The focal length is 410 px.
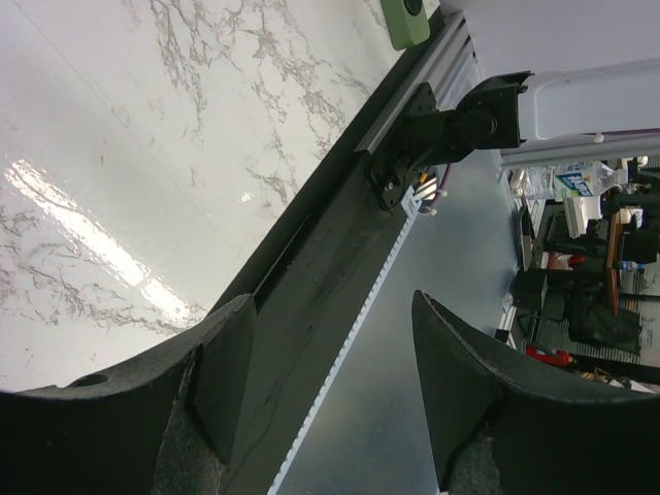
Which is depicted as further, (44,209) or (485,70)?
(485,70)

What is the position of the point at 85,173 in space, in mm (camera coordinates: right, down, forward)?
(-149, -45, 237)

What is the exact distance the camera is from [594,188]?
0.84m

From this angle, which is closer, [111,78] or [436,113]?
[111,78]

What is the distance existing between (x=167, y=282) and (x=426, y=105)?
16.39 inches

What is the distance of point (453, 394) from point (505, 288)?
32.02 inches

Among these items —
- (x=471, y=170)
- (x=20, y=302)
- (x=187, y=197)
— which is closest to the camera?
(x=20, y=302)

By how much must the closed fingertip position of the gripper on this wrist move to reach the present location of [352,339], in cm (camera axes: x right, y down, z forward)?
(1.9, 7.9, 28.6)

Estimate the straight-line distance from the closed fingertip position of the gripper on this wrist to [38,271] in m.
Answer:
0.18

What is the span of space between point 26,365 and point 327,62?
350mm

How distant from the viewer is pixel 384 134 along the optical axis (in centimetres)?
48.0

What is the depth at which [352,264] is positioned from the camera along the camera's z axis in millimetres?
433

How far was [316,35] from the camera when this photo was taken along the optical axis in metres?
0.39

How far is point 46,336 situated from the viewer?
22.4 cm

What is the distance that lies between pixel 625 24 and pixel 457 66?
0.771ft

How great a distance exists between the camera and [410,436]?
543 mm

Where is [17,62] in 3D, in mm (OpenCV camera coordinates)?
(-169, -99, 212)

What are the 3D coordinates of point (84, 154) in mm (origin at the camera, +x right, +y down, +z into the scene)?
(-149, -56, 237)

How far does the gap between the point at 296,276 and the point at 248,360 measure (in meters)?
0.23

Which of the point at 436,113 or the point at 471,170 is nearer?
the point at 436,113

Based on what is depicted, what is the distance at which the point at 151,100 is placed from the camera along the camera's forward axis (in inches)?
10.52

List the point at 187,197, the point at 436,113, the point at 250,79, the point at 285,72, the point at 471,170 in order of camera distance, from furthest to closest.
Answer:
the point at 471,170, the point at 436,113, the point at 285,72, the point at 250,79, the point at 187,197

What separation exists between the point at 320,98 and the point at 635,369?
4.17m

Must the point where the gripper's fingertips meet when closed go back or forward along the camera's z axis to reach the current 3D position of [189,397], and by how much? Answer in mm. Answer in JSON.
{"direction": "back", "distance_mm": 67}

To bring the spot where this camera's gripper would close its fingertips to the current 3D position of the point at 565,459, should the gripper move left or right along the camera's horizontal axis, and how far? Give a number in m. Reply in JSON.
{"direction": "right", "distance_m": 0.033}

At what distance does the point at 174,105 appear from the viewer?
0.28m

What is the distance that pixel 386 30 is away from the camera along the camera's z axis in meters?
0.48
